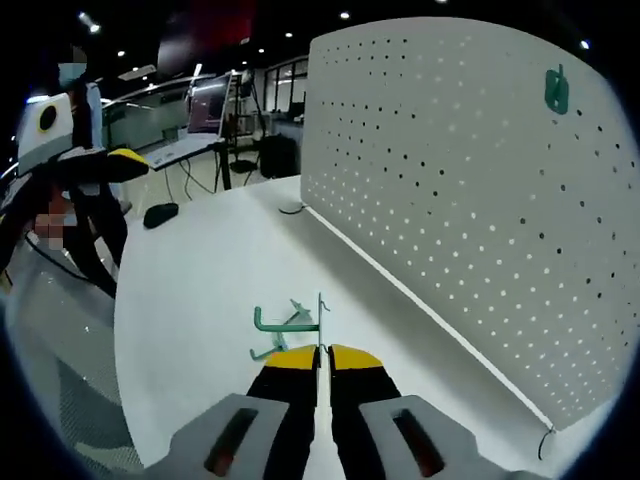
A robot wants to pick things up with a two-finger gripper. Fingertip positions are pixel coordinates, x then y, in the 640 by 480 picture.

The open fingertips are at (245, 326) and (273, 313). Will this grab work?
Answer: Yes

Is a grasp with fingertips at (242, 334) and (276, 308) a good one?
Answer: Yes

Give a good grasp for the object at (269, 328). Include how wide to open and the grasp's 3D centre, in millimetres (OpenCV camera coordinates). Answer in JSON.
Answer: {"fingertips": [[253, 347], [281, 323]], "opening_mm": 33, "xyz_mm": [-47, 75, 164]}

